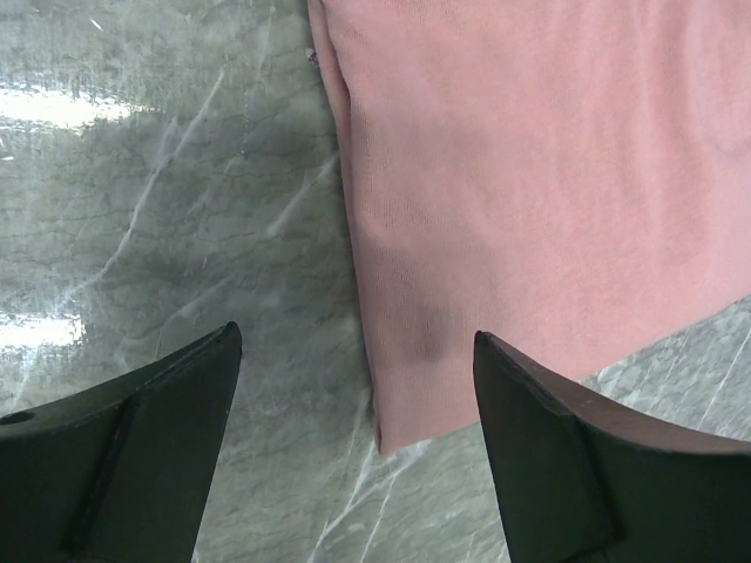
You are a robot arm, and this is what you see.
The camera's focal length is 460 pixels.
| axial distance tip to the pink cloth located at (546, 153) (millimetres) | 98 |
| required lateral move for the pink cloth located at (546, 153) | right |
